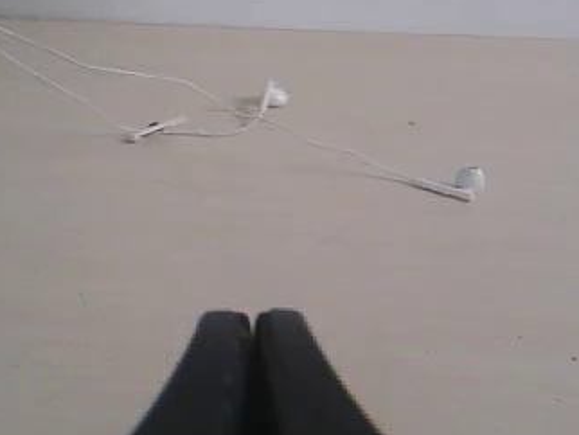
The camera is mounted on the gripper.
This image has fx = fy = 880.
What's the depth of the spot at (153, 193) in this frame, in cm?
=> 49.7 cm
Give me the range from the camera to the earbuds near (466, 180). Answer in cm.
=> 52.2 cm
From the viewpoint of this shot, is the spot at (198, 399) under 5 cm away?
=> No
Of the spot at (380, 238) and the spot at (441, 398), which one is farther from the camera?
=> The spot at (380, 238)
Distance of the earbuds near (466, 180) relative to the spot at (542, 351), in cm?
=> 13.6 cm
